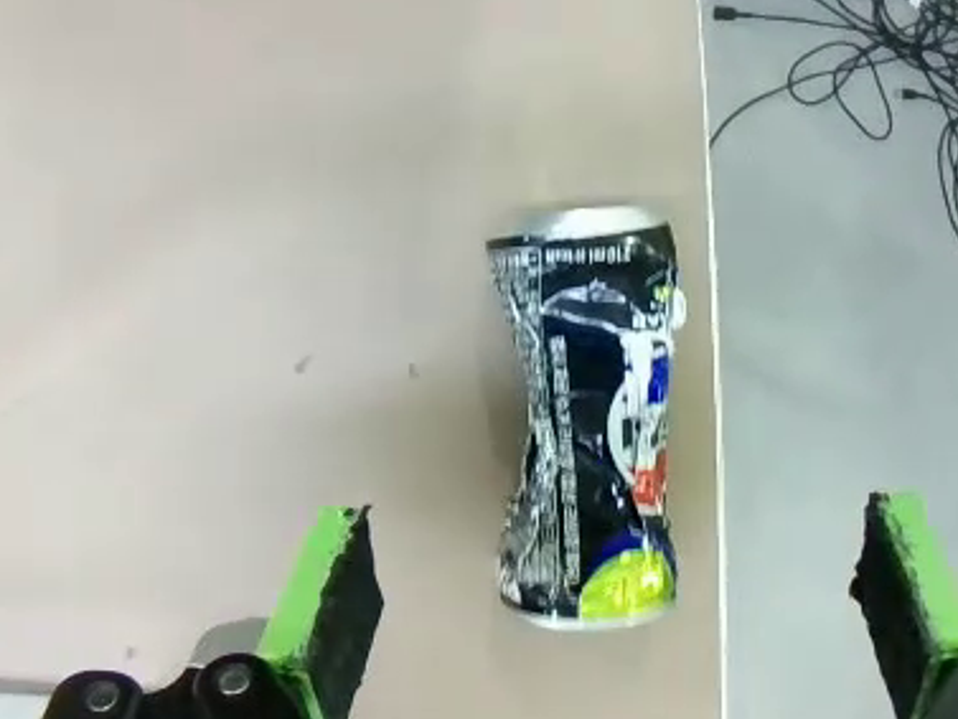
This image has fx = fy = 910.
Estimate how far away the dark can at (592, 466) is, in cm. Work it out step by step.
Actual span ~ 11.1 cm
Edges: (584, 207), (598, 629)
Span in pixels = sqrt((598 - 584)**2 + (629 - 207)**2) = 422 px
Depth = focal length * actual span / span in pixels = 910 * 11.1 / 422 = 23.9 cm
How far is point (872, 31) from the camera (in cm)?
124.8
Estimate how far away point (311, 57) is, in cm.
26.7
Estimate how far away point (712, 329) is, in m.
0.29
